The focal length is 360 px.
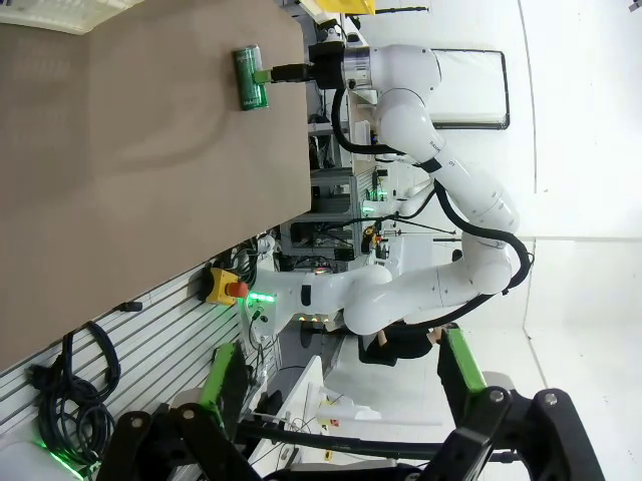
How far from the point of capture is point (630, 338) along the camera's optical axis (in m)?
3.389

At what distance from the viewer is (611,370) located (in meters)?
2.966

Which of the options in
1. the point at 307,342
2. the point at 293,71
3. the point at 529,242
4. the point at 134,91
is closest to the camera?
the point at 134,91

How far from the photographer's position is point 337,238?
114.11 inches

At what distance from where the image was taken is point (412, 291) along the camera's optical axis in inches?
32.35

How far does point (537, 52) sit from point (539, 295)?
303.9 cm

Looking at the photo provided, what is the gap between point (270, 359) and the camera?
3.751ft

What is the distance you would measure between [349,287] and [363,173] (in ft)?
6.398

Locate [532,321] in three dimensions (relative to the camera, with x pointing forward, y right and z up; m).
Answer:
(4.178, 2.767, -0.986)

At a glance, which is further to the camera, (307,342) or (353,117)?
(307,342)

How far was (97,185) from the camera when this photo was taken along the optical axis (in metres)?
0.376

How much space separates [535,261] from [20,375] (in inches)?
188.06

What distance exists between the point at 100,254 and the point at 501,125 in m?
4.342

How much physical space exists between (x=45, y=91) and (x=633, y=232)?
5.393 metres

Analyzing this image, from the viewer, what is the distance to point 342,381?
379.4 centimetres

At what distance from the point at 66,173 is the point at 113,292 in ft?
0.524

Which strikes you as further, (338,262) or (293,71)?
(338,262)

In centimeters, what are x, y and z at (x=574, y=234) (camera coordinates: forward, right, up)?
(377.1, 313.7, 14.2)

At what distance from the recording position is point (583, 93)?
3.322 m

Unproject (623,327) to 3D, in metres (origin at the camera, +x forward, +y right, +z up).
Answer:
(3.639, 4.101, -1.101)

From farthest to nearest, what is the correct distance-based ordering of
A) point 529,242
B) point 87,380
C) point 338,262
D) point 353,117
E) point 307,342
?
point 529,242 → point 307,342 → point 338,262 → point 353,117 → point 87,380

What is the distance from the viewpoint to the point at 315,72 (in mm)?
617

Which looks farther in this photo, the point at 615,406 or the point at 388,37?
the point at 388,37
